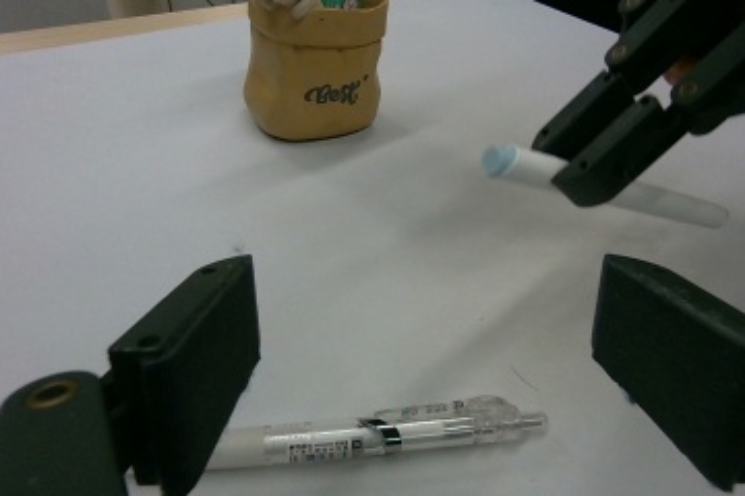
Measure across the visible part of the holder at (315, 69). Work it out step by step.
True span ≈ 7.4 cm
Edge pixels: (247, 70), (375, 70)
Span in pixels = 375 − 247 = 128 px
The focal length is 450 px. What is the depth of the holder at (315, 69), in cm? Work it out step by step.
Distance = focal length × true span ÷ span in pixels = 450 × 7.4 ÷ 128 = 26.0 cm
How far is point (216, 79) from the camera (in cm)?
32.4
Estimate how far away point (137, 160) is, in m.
0.246
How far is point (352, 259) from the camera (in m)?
0.212
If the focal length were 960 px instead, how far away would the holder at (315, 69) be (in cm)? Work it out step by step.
Distance = focal length × true span ÷ span in pixels = 960 × 7.4 ÷ 128 = 55.5 cm
